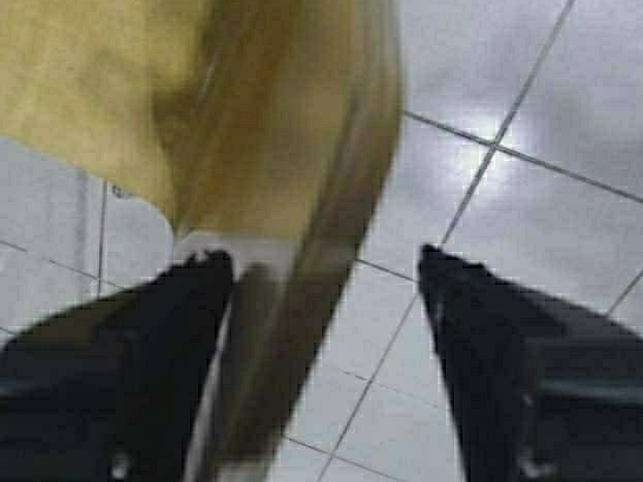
How far is the surface at (423, 187) to the surface at (404, 412)?
[A] 511 mm [B] 262 mm
Answer:
A
Is the surface at (414, 323) farther from the camera than the surface at (423, 187), or is it the other way around?
[A] the surface at (423, 187) [B] the surface at (414, 323)
Answer:
B
The surface at (404, 412): more than 840 mm from the lens or not?
[A] No [B] Yes
Answer:
B
